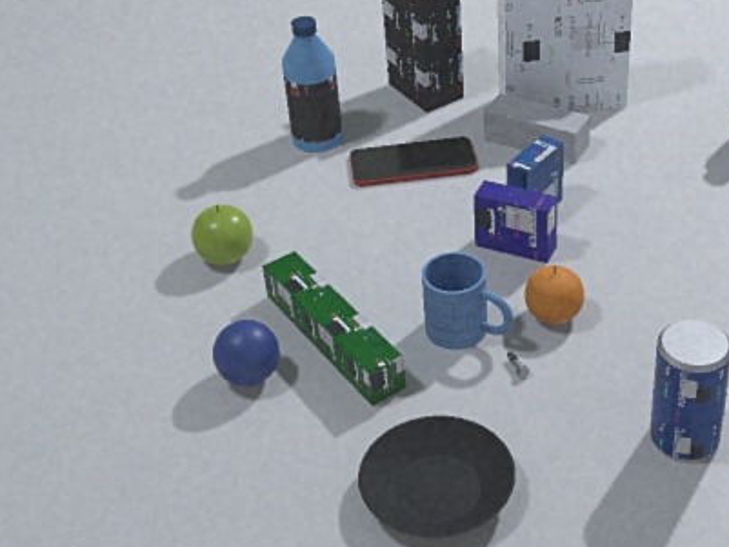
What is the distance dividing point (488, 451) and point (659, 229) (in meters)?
0.40

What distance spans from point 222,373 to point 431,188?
397 millimetres

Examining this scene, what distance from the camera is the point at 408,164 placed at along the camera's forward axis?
1.54 meters

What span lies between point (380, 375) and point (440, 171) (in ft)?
1.25

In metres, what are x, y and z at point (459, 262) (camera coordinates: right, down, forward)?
(0.098, -0.011, 1.299)

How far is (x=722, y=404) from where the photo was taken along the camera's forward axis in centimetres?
111.9

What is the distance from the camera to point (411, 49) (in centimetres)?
160.4

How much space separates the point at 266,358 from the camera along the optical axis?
4.078ft

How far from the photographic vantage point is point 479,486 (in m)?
1.15

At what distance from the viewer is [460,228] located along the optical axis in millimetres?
1448

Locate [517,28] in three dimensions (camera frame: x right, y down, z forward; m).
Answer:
(0.188, -0.303, 1.527)

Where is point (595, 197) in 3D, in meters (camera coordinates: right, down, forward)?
(0.274, -0.090, 1.472)

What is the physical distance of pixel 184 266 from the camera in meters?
1.44

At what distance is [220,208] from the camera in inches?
55.43

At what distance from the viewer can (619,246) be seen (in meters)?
1.40
